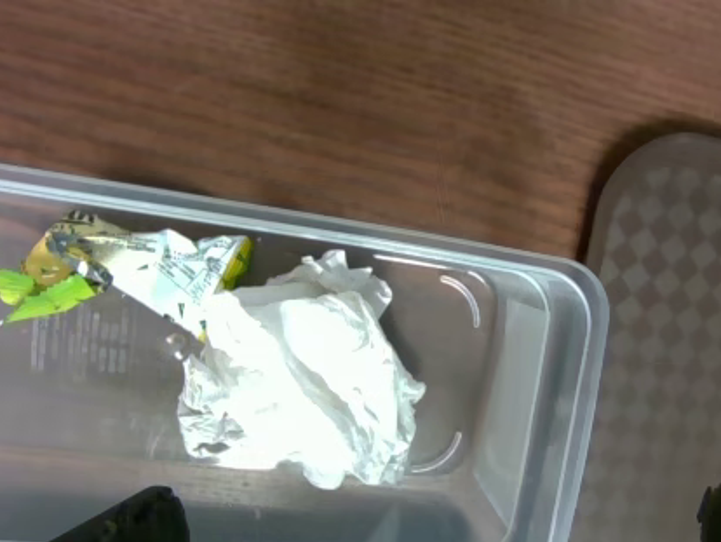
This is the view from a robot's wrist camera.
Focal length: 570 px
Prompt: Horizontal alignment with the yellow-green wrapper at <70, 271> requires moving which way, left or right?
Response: left

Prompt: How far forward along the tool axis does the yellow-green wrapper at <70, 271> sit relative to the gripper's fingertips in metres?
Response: 0.122 metres

